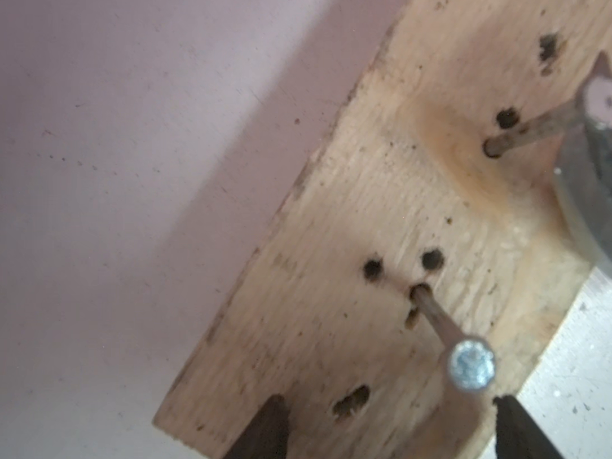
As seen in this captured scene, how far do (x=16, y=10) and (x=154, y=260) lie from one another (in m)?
0.088

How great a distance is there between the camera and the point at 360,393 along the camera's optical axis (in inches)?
3.98

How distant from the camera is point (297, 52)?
131 millimetres

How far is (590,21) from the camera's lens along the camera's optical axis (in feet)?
0.267

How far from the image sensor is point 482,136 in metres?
0.089

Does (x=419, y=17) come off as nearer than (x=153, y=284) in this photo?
Yes

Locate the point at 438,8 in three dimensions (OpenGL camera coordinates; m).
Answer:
(0.034, 0.052, -0.088)

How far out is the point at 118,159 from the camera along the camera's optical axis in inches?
5.68

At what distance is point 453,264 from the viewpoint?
94mm

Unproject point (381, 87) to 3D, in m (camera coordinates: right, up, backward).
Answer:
(0.020, 0.034, -0.092)

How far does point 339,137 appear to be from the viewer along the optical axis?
0.095 meters

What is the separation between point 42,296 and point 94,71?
0.073 metres

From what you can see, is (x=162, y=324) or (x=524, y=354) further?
(x=162, y=324)

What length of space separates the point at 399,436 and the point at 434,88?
0.086m

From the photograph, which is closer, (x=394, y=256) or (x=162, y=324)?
(x=394, y=256)

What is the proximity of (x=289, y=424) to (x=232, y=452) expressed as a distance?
2.5cm

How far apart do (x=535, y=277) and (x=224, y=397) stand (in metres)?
0.085

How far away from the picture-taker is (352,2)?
0.414 feet

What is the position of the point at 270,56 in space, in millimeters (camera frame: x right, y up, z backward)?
(-11, 56, -133)

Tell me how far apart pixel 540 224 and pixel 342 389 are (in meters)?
0.066

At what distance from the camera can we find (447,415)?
99 millimetres
